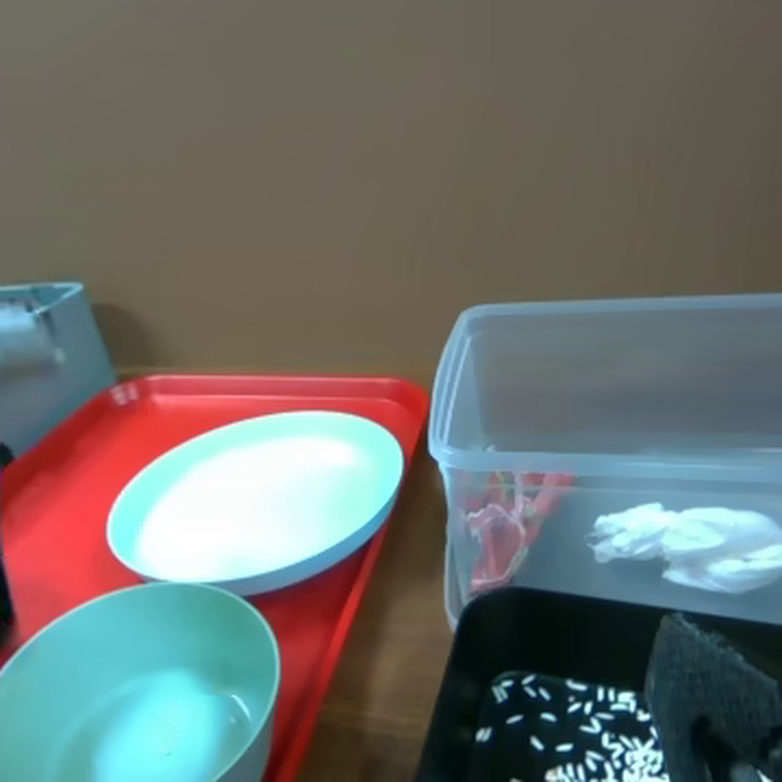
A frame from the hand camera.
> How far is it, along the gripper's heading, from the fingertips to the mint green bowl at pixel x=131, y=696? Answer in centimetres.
16.0 centimetres
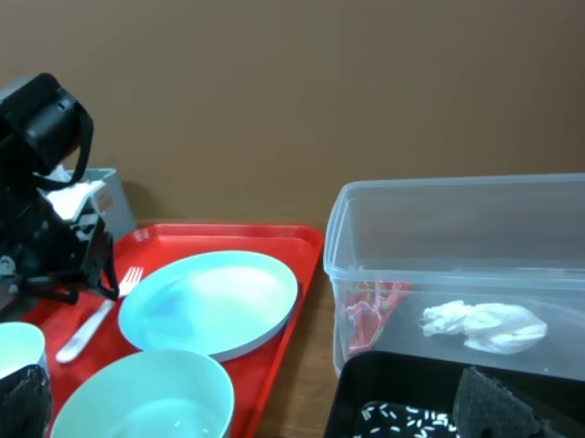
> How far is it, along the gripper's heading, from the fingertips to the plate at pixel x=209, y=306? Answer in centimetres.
30.5 centimetres
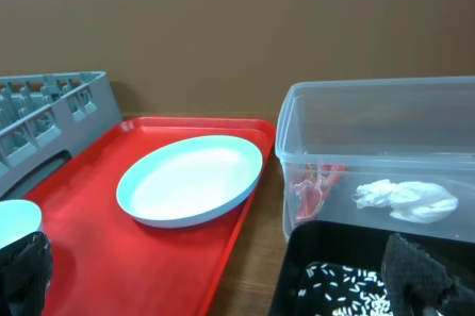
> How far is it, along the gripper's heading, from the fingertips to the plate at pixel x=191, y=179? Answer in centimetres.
31.5 centimetres
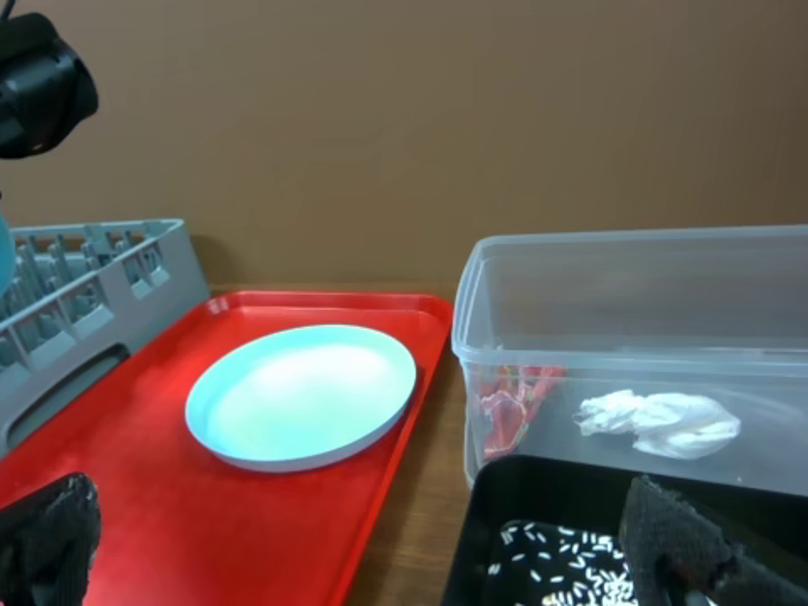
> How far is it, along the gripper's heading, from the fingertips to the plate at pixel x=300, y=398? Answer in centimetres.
30.7 centimetres
